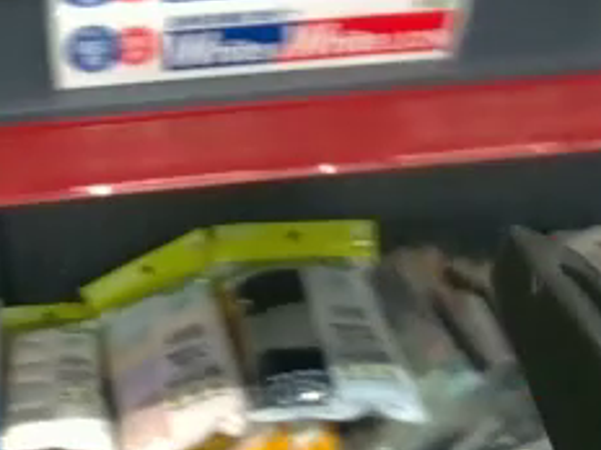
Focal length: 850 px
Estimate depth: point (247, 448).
28.1 inches
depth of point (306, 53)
18.4 inches
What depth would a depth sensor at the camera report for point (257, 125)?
17.7 inches
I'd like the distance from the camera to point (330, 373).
28.4 inches
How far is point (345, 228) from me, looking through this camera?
35.1 inches
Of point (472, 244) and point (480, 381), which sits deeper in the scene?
Point (472, 244)
